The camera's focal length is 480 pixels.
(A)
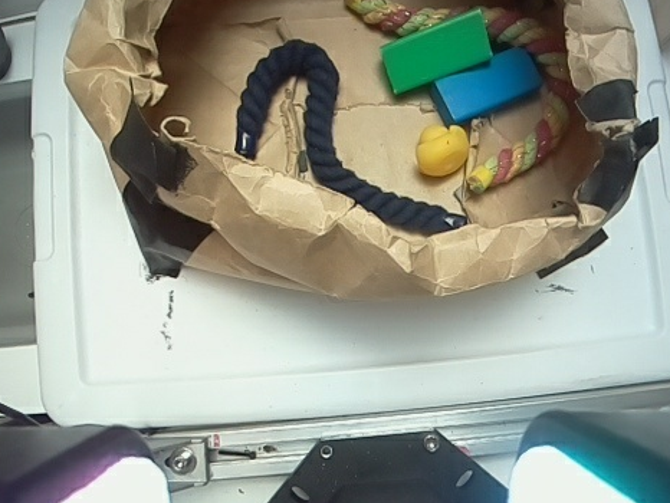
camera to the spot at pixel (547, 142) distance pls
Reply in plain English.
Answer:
That's 0.294 metres.
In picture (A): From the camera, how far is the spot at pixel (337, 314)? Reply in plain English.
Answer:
I'd estimate 0.297 metres.
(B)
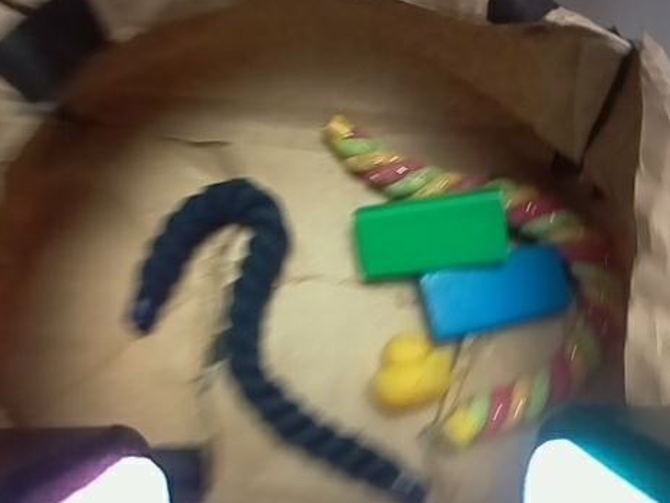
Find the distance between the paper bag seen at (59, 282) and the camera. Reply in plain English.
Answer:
0.221 metres from the camera.
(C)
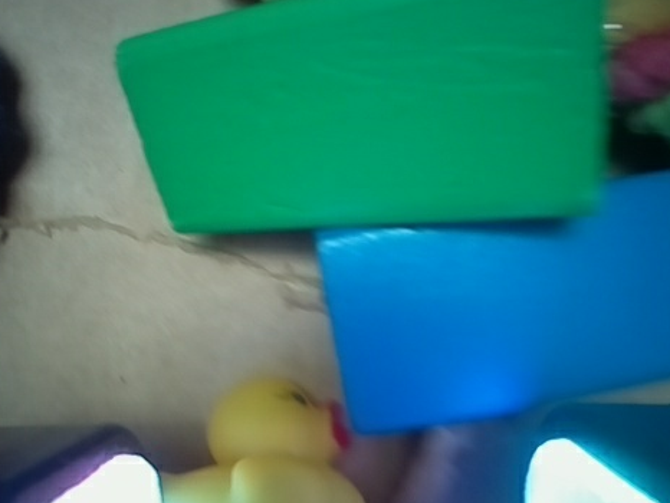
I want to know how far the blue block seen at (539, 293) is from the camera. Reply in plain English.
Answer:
0.069 metres, roughly.
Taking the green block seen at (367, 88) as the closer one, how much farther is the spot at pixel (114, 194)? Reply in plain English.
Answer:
Just about 0.025 metres.
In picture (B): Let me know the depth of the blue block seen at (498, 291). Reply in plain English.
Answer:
Maybe 0.212 metres.
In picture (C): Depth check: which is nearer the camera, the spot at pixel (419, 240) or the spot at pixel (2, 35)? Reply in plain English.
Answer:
The spot at pixel (419, 240) sits closer.
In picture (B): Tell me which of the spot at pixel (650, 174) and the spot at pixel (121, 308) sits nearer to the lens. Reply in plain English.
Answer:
The spot at pixel (650, 174), I think.
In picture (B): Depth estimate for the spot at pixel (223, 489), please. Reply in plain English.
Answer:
0.204 metres from the camera.
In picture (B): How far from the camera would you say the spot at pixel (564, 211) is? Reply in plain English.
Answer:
0.215 metres.
